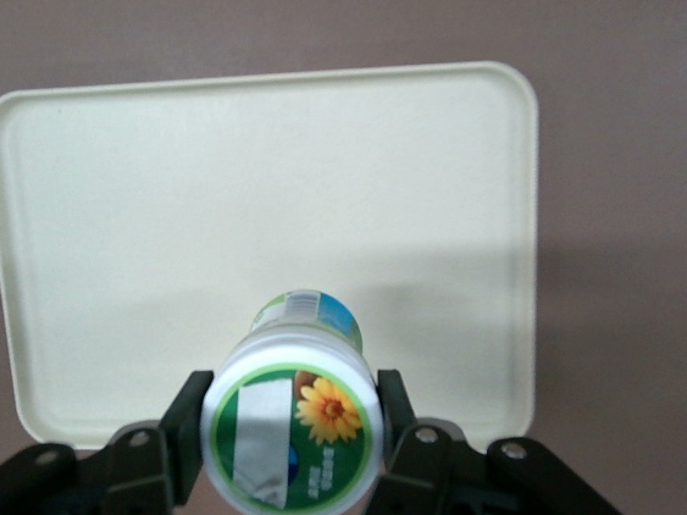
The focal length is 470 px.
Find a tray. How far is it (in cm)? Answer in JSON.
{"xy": [150, 212], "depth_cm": 33.8}
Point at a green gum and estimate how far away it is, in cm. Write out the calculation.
Location: (293, 421)
Endpoints: (202, 414), (378, 398)
Span in the image = √((378 - 202)² + (414 - 398)²) = 177 px
Actual span ≈ 4.9 cm
Distance from the camera = focal length × actual span / span in the image = 470 × 4.9 / 177 = 13.0 cm
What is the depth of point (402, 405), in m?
0.120
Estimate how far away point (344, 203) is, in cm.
32.6
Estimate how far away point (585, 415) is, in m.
0.331
